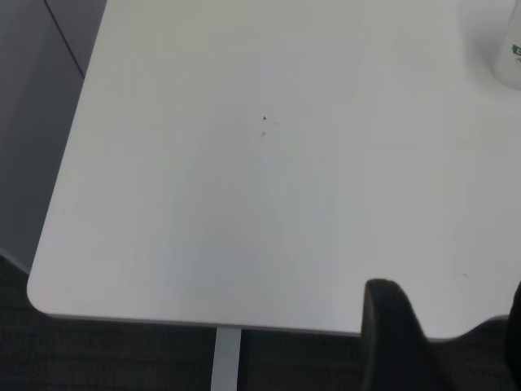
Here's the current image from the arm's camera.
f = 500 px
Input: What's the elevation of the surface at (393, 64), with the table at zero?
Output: 0 mm.
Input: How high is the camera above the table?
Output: 452 mm.
